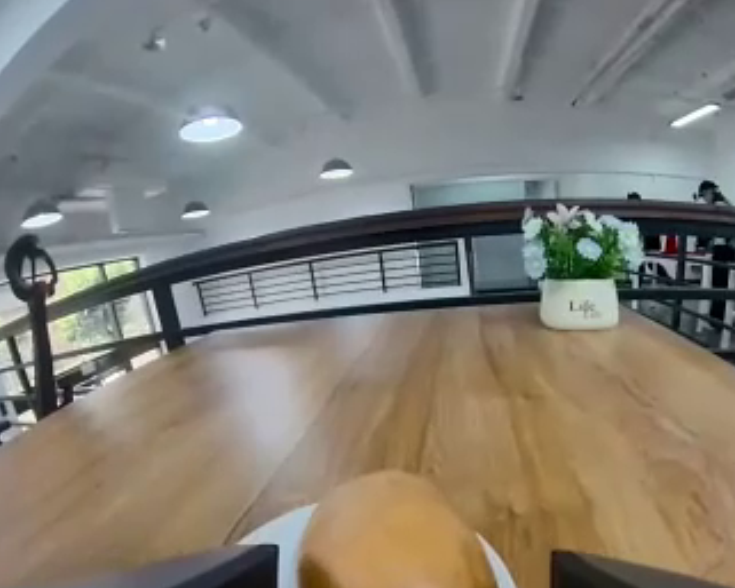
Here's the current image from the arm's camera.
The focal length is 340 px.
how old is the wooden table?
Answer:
i can't tell the table's age from a photo.
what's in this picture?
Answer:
a wooden table with a round golden-brown bun on a white plate and a white pot of flowers, with dark railings and a bright white-walled room behind it.
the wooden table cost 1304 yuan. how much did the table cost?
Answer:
the table cost 1304 yuan.
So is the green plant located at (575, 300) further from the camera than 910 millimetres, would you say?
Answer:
no
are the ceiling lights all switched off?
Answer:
no, there are ceiling lights glowing.
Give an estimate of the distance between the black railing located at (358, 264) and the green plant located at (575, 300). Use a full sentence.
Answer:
From the black railing located at (358, 264) to the green plant located at (575, 300) it is 6497 millimetres.
